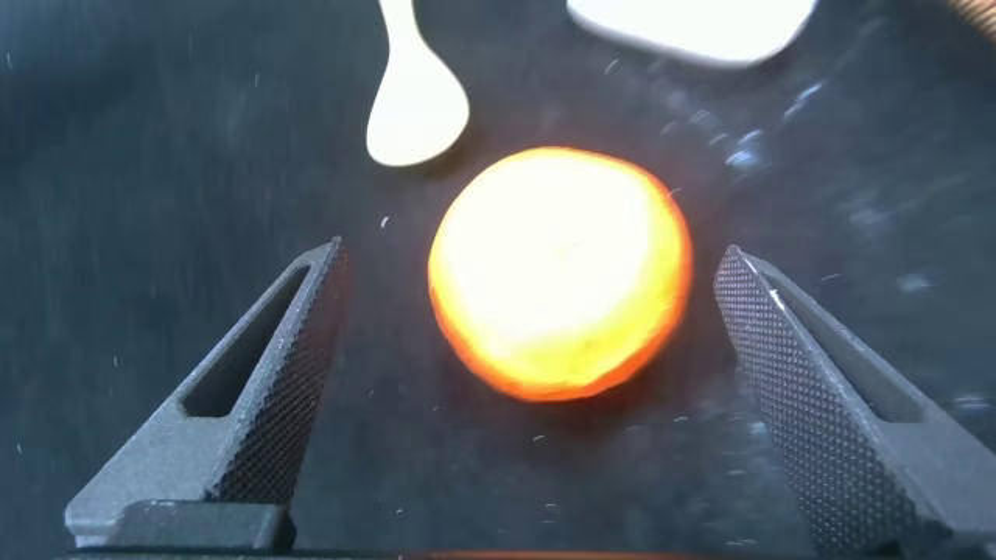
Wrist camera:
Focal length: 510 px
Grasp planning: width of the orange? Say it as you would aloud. Seventy-one millimetres.
